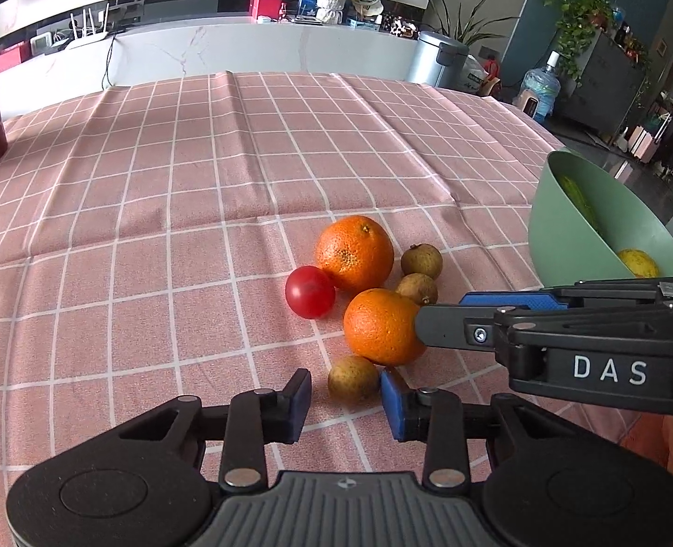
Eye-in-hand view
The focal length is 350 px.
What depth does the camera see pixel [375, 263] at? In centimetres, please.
I'd estimate 19.1 cm.
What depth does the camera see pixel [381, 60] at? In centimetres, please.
I'd estimate 158.2 cm.
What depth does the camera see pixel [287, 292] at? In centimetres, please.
I'd estimate 18.4 cm.
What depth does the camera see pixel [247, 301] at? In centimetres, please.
I'd estimate 19.2 cm.
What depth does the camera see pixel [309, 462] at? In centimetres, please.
I'd estimate 14.2 cm.
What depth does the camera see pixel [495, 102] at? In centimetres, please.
I'd estimate 58.8 cm.
